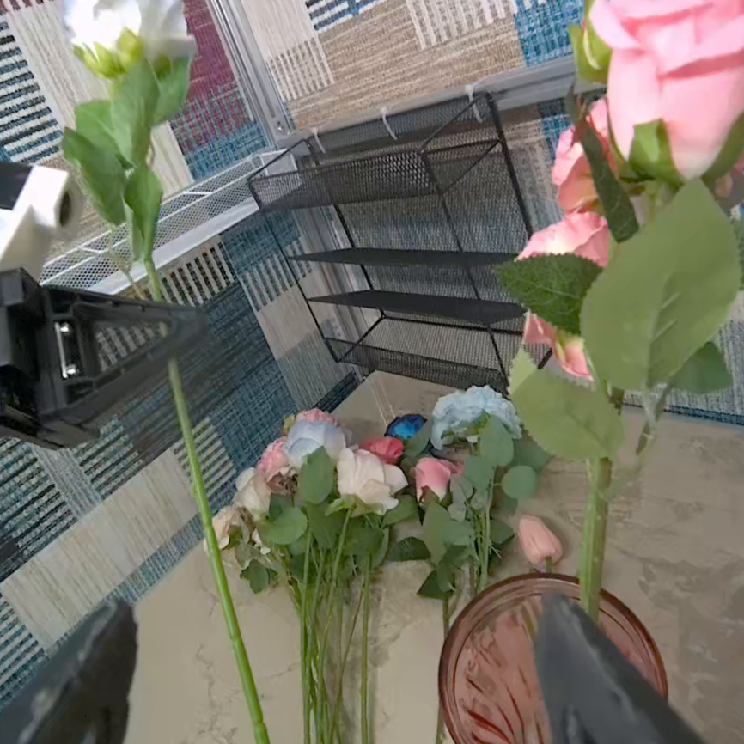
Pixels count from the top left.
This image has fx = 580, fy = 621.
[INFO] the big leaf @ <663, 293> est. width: 2 inches
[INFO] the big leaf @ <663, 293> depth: 8 inches
